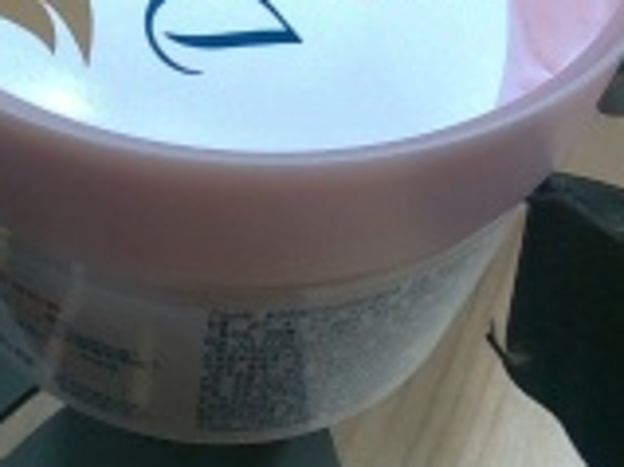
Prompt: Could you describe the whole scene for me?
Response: A round container with a pink lid fills most of the close-up view, with dark blue and gold markings on its pale top and small blurry print around its side. It is over a light wood-grain surface. Dark shapes show at the right and along the bottom edge.

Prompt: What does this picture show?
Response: It shows a close-up of a round, pink-lidded container with printed sides above a light wood-grain surface.

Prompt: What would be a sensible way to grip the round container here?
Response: Grasp its sides gently, keeping it upright.

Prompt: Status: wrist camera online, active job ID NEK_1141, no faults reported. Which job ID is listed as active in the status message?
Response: NEK_1141

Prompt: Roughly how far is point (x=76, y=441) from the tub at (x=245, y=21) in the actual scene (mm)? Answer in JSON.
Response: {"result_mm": 136}

